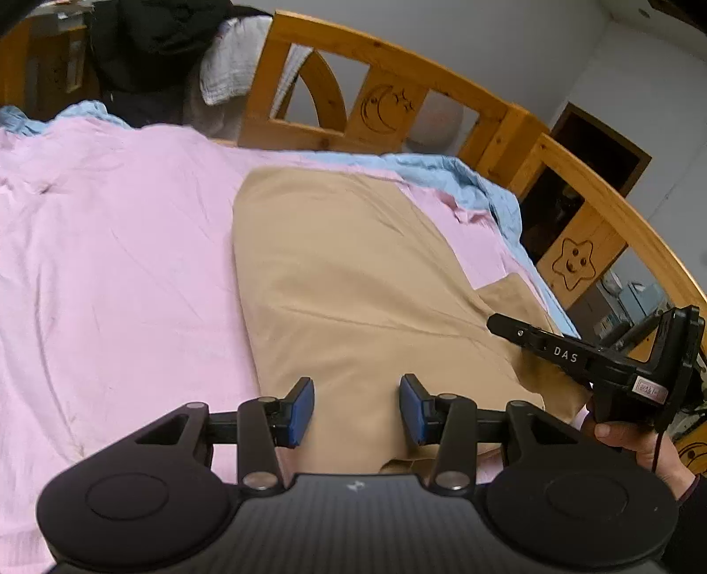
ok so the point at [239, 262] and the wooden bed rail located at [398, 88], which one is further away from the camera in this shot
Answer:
The wooden bed rail located at [398, 88] is the more distant one.
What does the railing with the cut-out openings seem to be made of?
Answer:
Light varnished wood
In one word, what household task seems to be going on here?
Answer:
Folding
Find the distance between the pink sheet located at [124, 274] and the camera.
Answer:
Somewhere near 24.1 cm.
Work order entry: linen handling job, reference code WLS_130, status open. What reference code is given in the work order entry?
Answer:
The reference code is WLS_130.
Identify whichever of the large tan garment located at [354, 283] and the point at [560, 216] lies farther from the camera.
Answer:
The point at [560, 216] is farther.
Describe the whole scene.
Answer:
A tan piece of cloth lies on a bed covered with a pink sheet, with blue fabric showing along the edge and a wooden railing decorated with a moon, stars and a smiling star. A black gripper with blue-tipped fingers is in the foreground, and a hand holds another black device marked DAS at the right. Dark and pale fabrics are piled in the background, near a grey wall.
